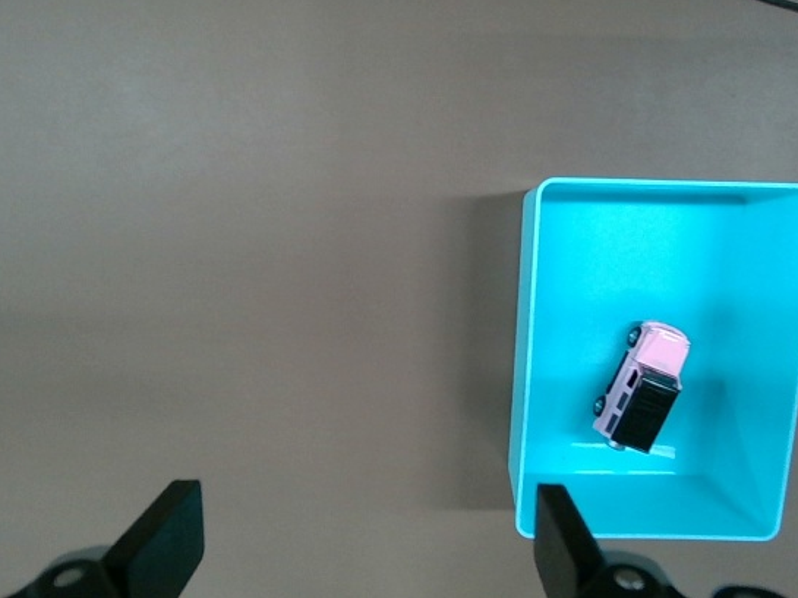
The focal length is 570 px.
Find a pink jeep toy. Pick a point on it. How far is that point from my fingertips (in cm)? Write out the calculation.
Where the fingertips would meet: at (374, 496), depth ≈ 16.4 cm
Pink jeep toy: at (631, 412), depth ≈ 50.7 cm
Forward = object depth − fingertip depth = 50.7 − 16.4 = 34.3 cm
Right of the fingertips ≈ 20.8 cm
Down from the fingertips ≈ 5.1 cm
Straight-line distance = √(forward² + right² + down²) = √(34.3² + 20.8² + 5.1²) = 40.4 cm
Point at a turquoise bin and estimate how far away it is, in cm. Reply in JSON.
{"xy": [712, 258], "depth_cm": 54.1}
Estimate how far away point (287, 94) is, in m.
0.521
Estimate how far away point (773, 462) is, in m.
0.481
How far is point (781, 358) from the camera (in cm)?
47.6
